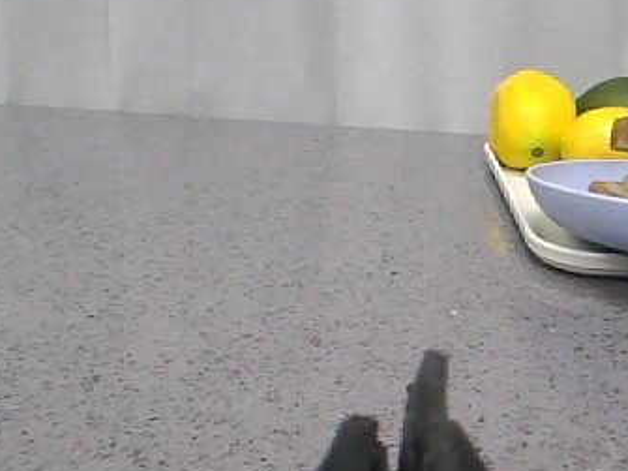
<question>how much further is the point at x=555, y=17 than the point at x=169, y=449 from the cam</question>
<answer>44.7 cm</answer>
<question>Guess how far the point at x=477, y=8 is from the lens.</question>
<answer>74.6 cm</answer>
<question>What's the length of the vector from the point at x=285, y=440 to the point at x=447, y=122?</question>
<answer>52.2 cm</answer>
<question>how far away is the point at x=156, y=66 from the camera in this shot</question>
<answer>77.4 cm</answer>
